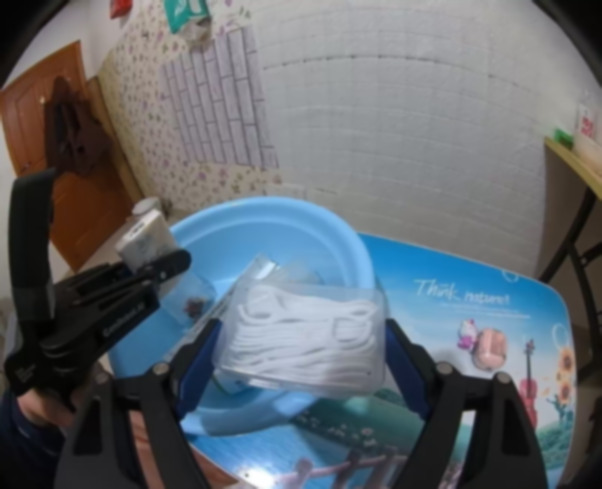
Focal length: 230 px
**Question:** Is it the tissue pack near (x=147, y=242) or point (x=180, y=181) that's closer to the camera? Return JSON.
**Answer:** {"answer": "tissue pack near (x=147, y=242)"}

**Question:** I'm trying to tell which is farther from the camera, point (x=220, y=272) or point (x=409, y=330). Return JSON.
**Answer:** {"answer": "point (x=220, y=272)"}

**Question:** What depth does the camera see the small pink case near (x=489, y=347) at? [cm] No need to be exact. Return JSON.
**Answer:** {"answer_cm": 16}

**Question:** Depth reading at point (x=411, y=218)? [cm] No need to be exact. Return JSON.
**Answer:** {"answer_cm": 71}

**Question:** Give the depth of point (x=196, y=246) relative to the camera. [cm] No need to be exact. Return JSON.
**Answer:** {"answer_cm": 27}

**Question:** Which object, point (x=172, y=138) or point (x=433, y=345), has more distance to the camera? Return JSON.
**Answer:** {"answer": "point (x=172, y=138)"}

